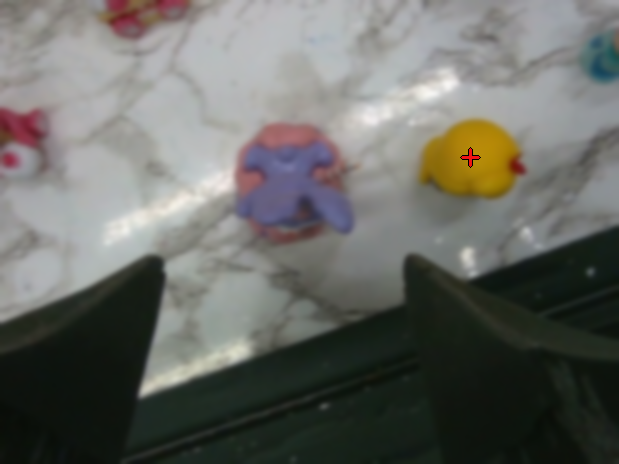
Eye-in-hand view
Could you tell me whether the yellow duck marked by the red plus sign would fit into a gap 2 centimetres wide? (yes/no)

no

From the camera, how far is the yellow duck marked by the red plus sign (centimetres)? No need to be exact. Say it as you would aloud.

eighteen centimetres

